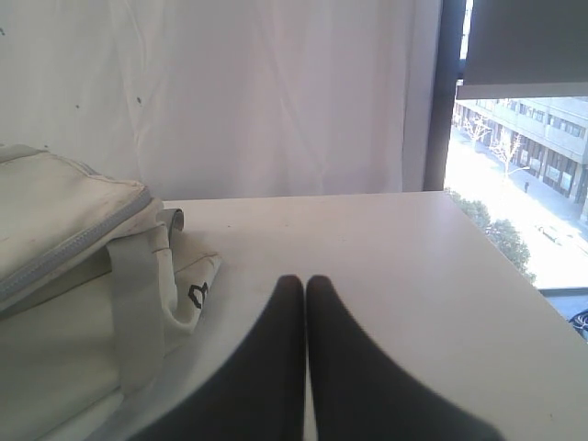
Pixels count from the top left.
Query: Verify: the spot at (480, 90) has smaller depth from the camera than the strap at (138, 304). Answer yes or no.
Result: No.
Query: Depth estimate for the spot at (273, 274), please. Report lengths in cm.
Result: Approximately 54.5cm.
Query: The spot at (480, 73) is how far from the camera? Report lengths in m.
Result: Close to 1.001m.
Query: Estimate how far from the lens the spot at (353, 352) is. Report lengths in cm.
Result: Depth: 8.0cm.
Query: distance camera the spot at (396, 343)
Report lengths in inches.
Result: Somewhere near 17.0in.
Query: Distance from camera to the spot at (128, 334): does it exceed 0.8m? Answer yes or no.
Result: No.
